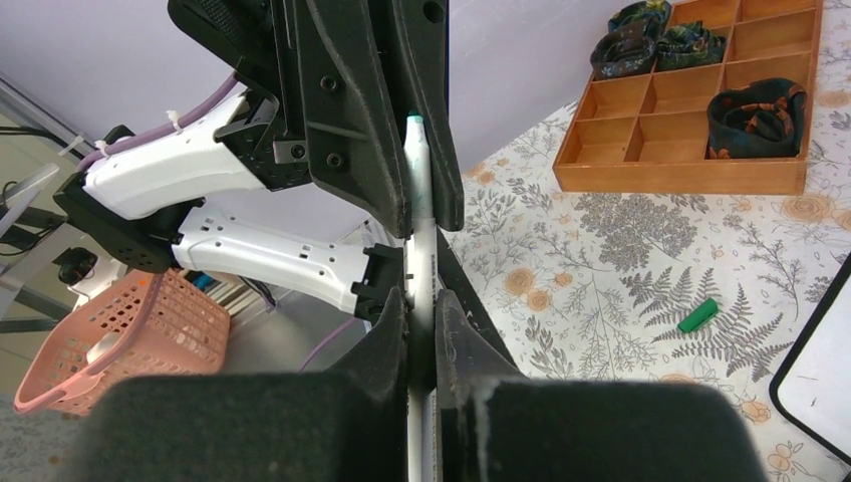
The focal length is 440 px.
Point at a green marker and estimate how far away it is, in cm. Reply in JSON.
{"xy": [701, 315], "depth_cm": 41.2}
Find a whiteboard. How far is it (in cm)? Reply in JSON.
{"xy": [811, 384], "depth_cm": 30.6}
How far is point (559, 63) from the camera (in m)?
0.73
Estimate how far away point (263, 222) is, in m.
0.74
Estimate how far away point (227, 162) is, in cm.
31.9
